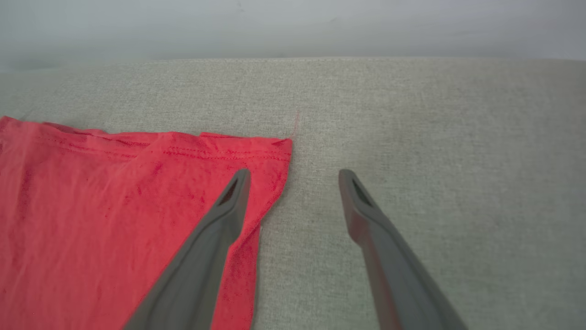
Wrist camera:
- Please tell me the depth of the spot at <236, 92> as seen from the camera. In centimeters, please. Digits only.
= 21.2
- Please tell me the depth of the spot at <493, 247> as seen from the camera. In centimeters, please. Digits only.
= 14.7
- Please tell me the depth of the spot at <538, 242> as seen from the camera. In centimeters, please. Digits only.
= 14.4
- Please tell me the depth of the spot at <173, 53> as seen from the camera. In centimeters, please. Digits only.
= 39.7
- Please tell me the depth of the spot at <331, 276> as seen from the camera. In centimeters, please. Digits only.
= 15.3
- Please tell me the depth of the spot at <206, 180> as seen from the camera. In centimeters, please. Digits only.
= 17.9
